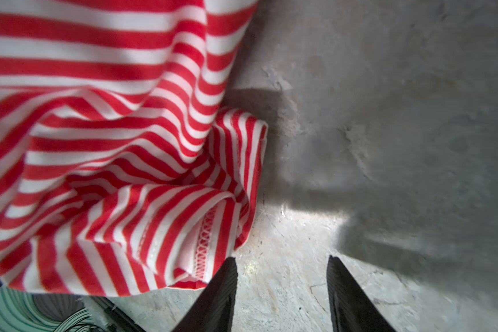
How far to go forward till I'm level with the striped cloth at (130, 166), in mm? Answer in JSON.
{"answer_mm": 28}
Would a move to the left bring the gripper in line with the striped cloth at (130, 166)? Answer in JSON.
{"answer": true}
